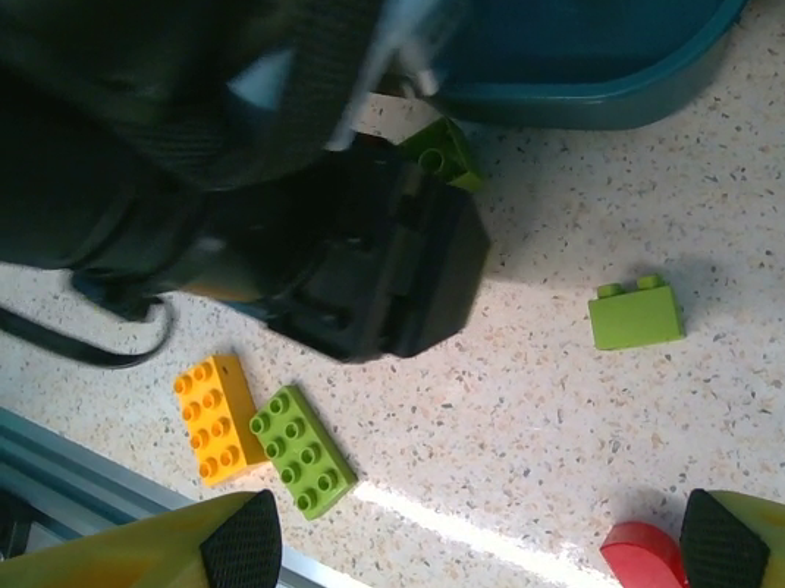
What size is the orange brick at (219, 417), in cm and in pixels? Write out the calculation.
True span ≈ 6.4 cm
Opposite edges: (202, 360), (237, 475)
Apparent span = √((237 - 202)² + (475 - 360)²) = 120 px
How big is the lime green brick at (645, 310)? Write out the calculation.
True span ≈ 3.1 cm
Opposite edges: (591, 321), (676, 304)
Apparent span = √((676 - 591)² + (321 - 304)²) = 87 px
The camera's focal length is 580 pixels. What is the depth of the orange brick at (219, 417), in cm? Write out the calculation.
Distance = focal length × true span / apparent span = 580 × 6.4 / 120 = 30.9 cm
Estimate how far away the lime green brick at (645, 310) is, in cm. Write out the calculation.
Distance = focal length × true span / apparent span = 580 × 3.1 / 87 = 20.7 cm
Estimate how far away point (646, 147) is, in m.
0.25
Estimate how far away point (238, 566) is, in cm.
7.9
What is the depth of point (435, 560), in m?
0.27
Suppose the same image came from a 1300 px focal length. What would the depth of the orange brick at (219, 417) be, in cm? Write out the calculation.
Distance = focal length × true span / apparent span = 1300 × 6.4 / 120 = 69.3 cm
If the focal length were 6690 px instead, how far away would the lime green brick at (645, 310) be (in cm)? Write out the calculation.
Distance = focal length × true span / apparent span = 6690 × 3.1 / 87 = 238.4 cm
